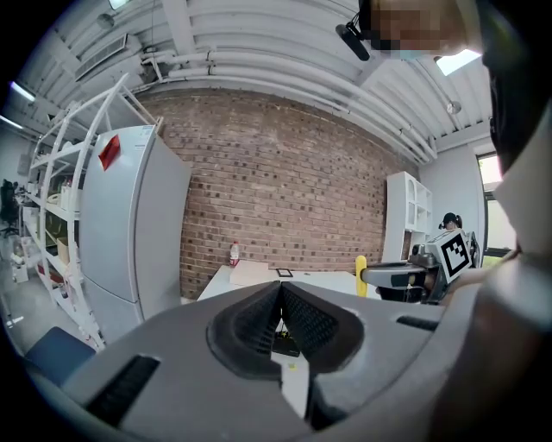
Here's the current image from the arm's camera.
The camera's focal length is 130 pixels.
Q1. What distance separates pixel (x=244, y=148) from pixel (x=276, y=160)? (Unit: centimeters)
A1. 31

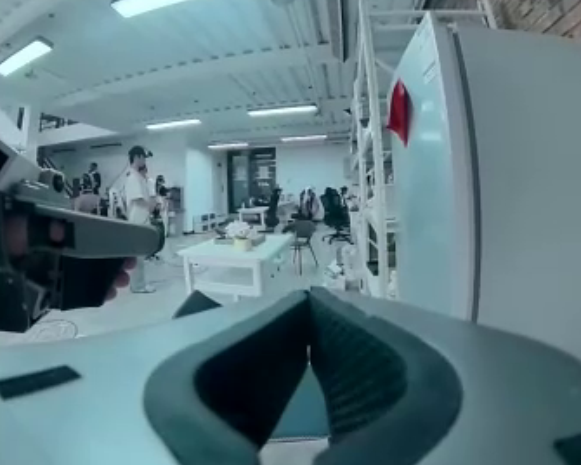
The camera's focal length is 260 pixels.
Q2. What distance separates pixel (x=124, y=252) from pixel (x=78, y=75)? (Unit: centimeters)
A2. 431

